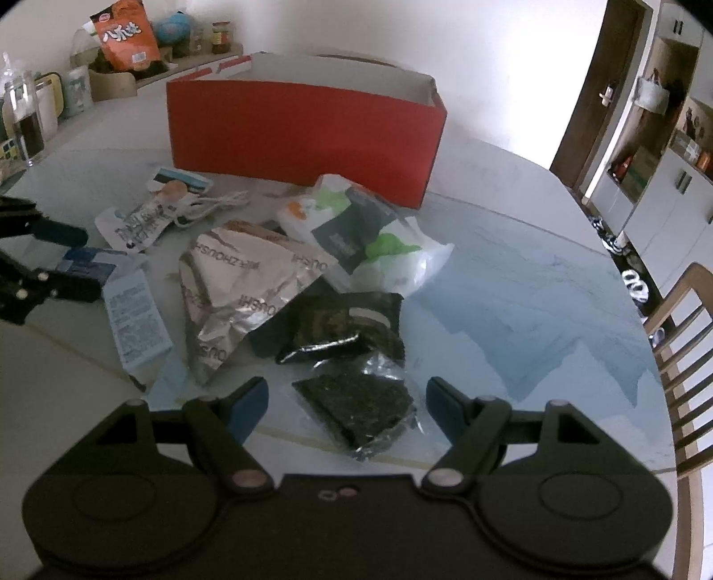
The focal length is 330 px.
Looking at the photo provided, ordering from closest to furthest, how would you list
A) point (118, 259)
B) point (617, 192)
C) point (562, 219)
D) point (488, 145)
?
point (118, 259), point (562, 219), point (488, 145), point (617, 192)

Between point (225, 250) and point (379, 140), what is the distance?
0.566 ft

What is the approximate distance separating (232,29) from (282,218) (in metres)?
1.247

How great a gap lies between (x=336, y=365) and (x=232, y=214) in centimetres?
18.1

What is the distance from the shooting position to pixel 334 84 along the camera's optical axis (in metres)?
0.401

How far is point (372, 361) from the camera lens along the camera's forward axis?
170 mm

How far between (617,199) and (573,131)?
0.692 metres

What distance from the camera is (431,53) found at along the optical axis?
0.882m

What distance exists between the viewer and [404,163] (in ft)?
0.925

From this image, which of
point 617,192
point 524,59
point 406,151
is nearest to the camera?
point 406,151

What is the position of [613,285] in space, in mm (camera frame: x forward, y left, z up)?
(300, -312, 23)

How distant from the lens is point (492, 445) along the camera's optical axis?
6.8cm

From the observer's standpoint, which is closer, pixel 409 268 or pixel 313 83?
pixel 409 268

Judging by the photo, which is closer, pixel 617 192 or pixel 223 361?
pixel 223 361

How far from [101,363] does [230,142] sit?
23.9cm

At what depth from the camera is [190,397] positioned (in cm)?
16.2

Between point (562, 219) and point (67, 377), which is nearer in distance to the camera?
point (67, 377)

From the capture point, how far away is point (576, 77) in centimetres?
76.5

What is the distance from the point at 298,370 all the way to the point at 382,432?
0.062 m

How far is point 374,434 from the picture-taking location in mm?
147

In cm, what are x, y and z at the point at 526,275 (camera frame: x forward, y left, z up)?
(27.9, -16.7, 2.8)

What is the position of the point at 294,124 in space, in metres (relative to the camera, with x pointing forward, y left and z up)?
(0.268, 0.050, 0.163)

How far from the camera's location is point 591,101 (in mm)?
1783
